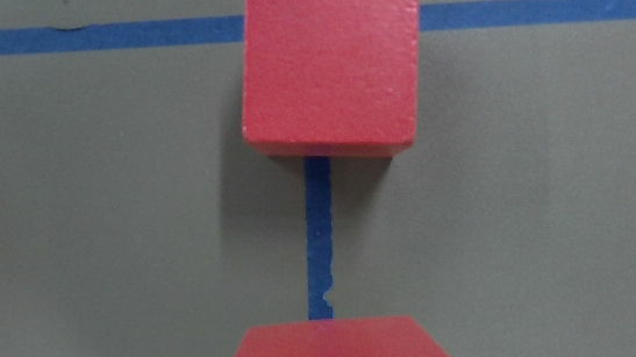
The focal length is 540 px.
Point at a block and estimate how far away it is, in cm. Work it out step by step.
Position in the image: (333, 40)
Opposite edges: (245, 64), (417, 67)
Span in pixels = sqrt((417 - 245)**2 + (67 - 64)**2) = 172 px
Physical span ~ 5.1 cm
Depth = focal length * physical span / span in pixels = 540 * 5.1 / 172 = 16.0 cm
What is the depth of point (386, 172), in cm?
20.6
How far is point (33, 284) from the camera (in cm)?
21.6
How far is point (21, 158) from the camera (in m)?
0.21
